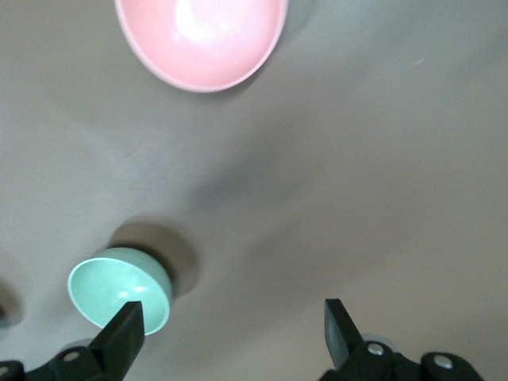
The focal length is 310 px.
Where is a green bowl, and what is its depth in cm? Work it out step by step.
Pixel: (121, 275)
Edge pixels: (68, 280), (170, 296)
Size in the image = √((170 - 68)² + (296 - 280)²) = 103 px
Actual size ≈ 12.8 cm
Depth = focal length · actual size / size in the image = 310 · 12.8 / 103 = 38.5 cm
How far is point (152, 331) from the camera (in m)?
0.396
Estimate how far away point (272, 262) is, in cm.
40.6
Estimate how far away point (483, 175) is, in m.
0.321
